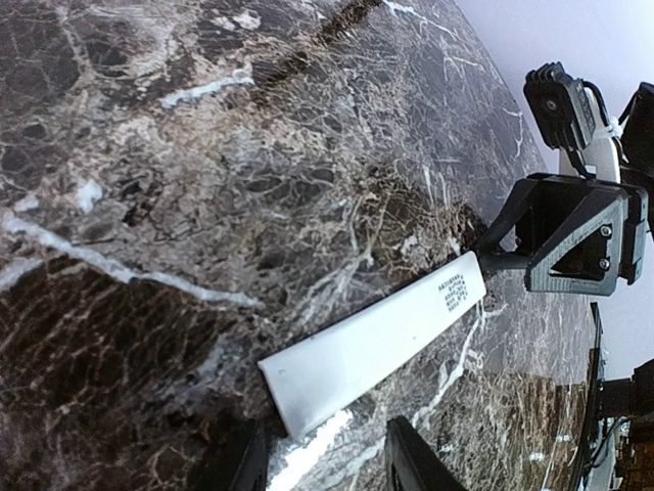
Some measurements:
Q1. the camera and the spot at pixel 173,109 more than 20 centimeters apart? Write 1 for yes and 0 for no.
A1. 0

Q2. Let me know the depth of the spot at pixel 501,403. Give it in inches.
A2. 7.7 inches

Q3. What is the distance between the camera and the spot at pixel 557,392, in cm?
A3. 28.1 centimeters

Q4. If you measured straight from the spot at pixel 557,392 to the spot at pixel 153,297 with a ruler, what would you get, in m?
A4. 0.374 meters

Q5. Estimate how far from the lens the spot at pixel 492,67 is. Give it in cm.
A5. 40.3 centimeters

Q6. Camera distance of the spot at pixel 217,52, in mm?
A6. 121 millimeters

